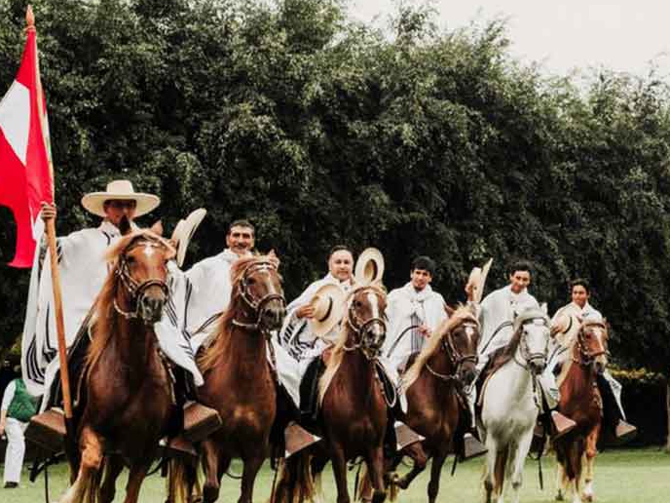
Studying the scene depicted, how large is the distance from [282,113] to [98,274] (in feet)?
53.1

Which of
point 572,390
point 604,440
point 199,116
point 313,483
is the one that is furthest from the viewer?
point 604,440

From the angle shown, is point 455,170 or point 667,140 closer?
point 455,170

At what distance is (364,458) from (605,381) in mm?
7603

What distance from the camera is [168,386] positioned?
34.3 ft

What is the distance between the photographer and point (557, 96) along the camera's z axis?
32920 millimetres

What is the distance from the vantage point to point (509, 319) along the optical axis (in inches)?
672

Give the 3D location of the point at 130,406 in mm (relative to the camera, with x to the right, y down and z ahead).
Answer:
(-1648, 1254, 10113)

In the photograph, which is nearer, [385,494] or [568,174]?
[385,494]

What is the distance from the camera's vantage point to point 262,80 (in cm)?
2648

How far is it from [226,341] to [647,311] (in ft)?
80.2

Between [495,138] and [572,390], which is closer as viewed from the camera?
[572,390]

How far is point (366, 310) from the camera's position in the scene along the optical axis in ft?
41.0

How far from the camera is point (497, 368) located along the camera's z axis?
1628cm

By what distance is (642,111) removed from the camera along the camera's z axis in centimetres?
3464

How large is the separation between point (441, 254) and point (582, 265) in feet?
17.4

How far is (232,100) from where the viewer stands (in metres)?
26.4

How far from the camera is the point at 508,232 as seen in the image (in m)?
31.0

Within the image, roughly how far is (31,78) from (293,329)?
4.47m

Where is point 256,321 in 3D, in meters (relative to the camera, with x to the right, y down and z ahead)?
(-0.71, 0.63, 11.30)

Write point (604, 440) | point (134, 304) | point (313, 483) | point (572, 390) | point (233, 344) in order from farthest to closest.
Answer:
point (604, 440) → point (572, 390) → point (313, 483) → point (233, 344) → point (134, 304)

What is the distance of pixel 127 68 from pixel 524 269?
1084 centimetres

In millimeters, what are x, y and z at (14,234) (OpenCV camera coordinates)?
(-6182, -328, 24092)
